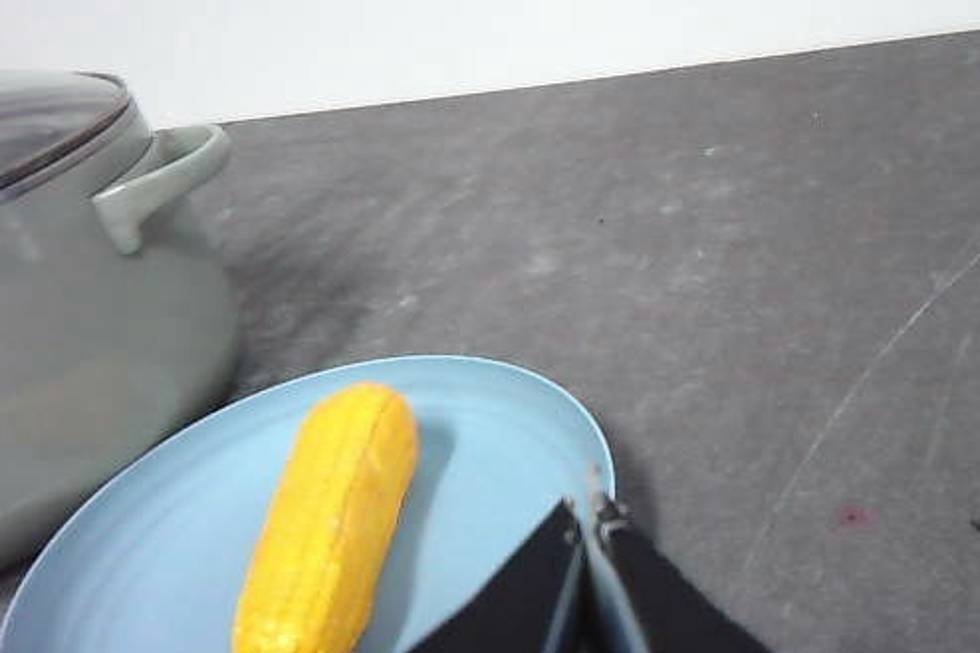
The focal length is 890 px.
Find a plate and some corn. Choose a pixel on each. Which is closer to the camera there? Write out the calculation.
Plate: at (125, 568), depth ≈ 31.8 cm
Corn: at (330, 530), depth ≈ 27.5 cm
Comparison: 27.5 < 31.8
Closer to the camera: corn
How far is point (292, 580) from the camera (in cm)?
26.0
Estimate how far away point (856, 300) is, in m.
0.399
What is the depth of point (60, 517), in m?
0.330
